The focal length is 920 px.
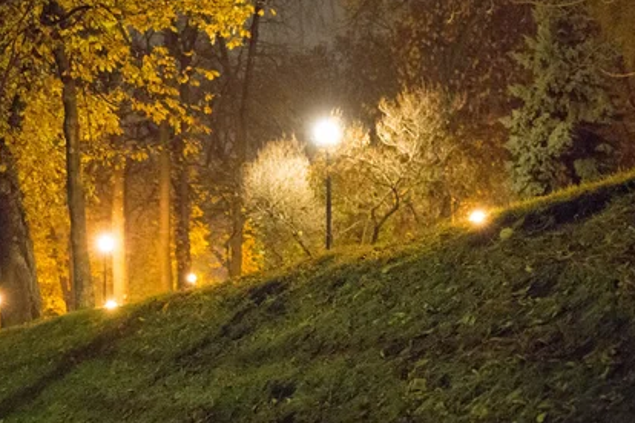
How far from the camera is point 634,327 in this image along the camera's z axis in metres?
5.31

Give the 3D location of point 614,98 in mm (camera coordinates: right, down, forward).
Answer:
(8108, -3088, 25652)

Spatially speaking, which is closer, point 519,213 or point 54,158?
point 519,213

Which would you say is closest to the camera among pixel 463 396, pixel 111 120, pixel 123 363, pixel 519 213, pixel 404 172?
pixel 463 396

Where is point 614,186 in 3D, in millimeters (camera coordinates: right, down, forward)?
(2381, -205, 7550)

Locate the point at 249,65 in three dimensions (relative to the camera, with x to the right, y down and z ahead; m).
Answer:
(-2.02, -4.34, 27.26)

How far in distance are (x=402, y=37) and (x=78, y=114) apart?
44.2 ft

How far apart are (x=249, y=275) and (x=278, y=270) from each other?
0.62 m

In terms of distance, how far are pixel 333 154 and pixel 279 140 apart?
5.83 meters

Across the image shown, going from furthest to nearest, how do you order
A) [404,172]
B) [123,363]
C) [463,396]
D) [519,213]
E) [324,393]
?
[404,172] > [123,363] > [519,213] > [324,393] > [463,396]

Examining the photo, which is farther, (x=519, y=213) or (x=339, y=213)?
(x=339, y=213)

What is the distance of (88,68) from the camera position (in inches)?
611

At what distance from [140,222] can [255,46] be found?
48.1ft

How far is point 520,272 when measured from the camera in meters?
6.84

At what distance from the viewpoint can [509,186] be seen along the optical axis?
26218mm

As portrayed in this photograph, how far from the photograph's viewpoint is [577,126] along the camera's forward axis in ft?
82.9

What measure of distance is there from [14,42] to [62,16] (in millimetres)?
842

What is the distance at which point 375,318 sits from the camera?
7.55 m

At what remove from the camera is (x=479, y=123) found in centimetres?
2768

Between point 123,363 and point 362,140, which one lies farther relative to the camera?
point 362,140

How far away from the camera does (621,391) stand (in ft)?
15.7

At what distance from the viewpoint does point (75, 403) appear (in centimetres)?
932

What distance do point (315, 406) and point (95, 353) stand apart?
16.2ft
